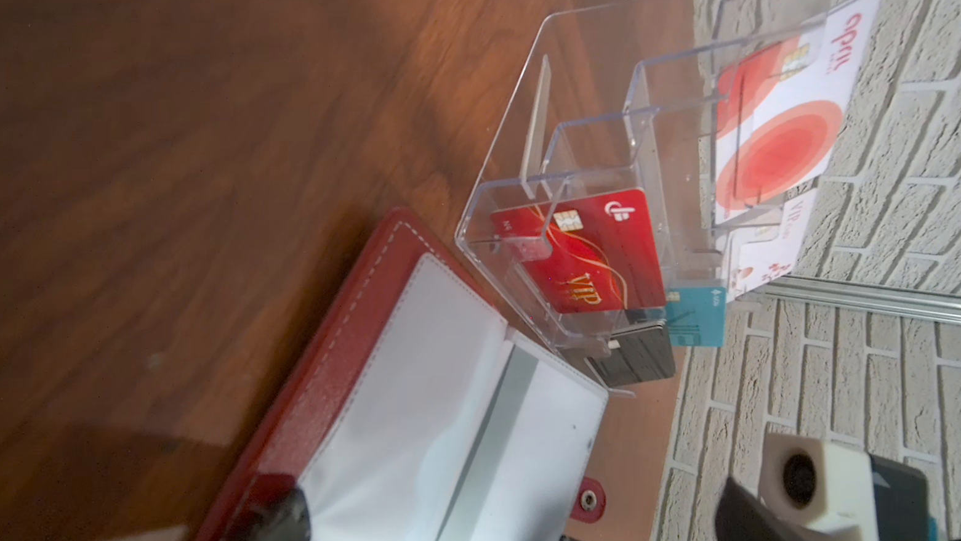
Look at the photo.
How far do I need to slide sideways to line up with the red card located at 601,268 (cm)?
Right: 3.8 cm.

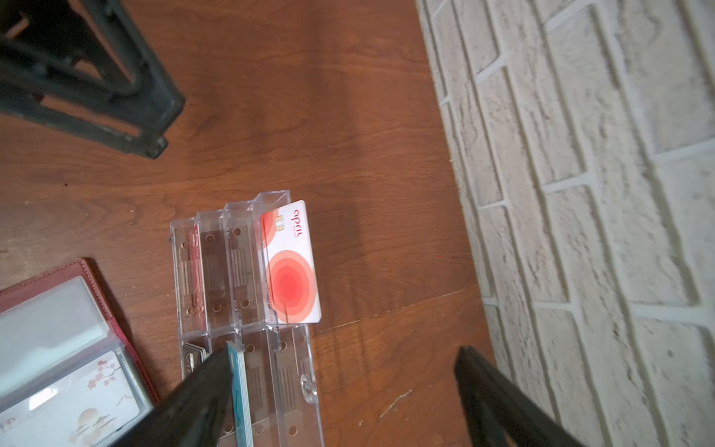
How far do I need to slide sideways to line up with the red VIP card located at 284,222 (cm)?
Left: 4.5 cm.

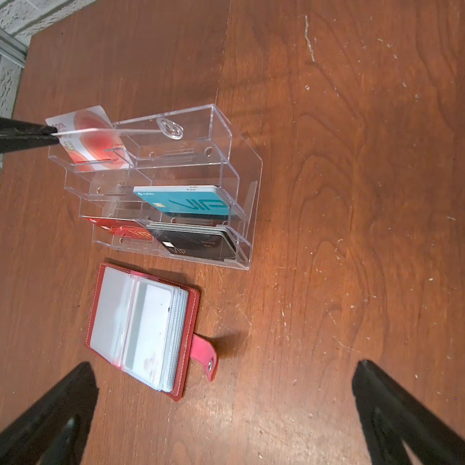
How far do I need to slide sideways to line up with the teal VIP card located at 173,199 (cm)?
Left: 4.1 cm.

